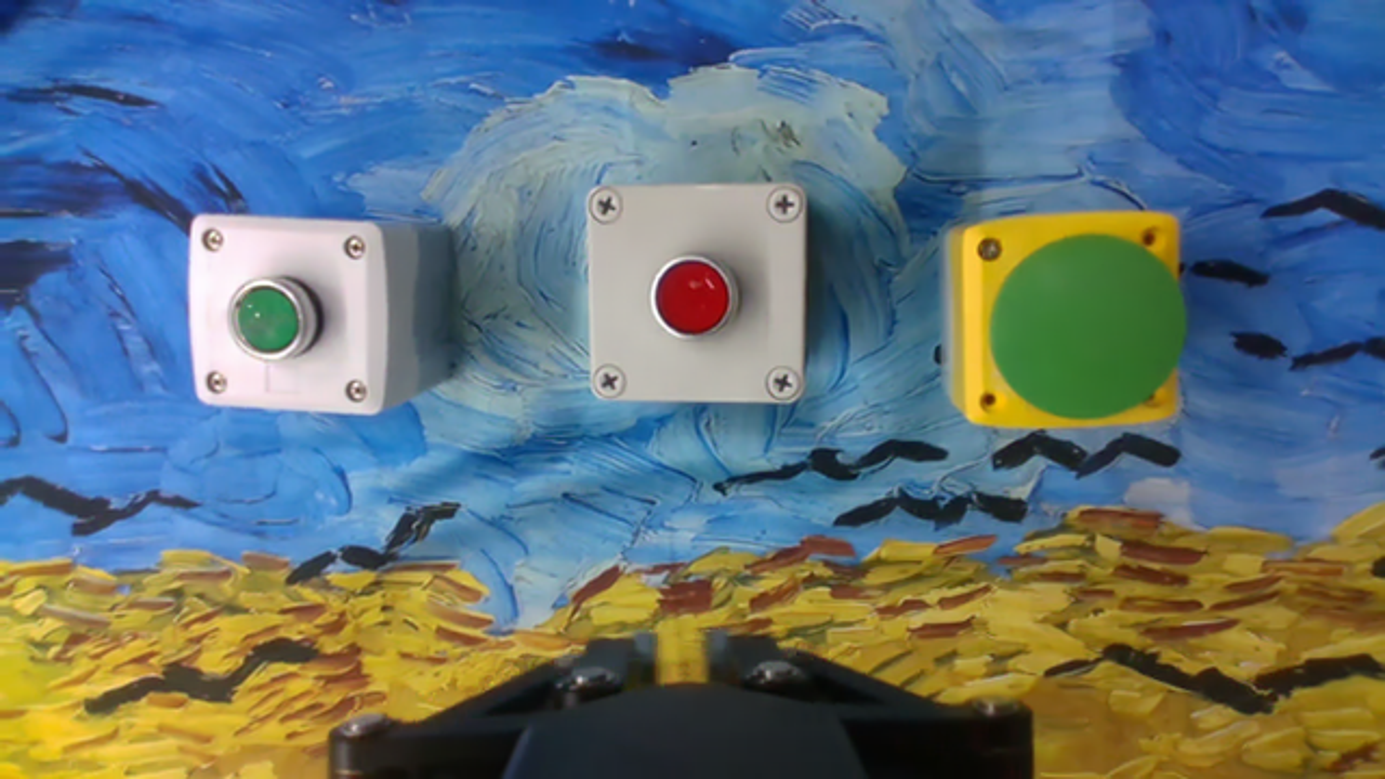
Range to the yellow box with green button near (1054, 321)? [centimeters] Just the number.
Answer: 31.2
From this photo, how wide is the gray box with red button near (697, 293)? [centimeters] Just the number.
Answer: 7.1
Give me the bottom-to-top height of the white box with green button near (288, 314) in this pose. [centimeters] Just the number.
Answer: 8.2
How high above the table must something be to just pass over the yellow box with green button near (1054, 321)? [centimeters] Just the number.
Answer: 8.3
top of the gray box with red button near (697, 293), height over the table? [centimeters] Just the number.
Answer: 9.3
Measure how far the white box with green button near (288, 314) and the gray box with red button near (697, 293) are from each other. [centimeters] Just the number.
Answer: 14.3
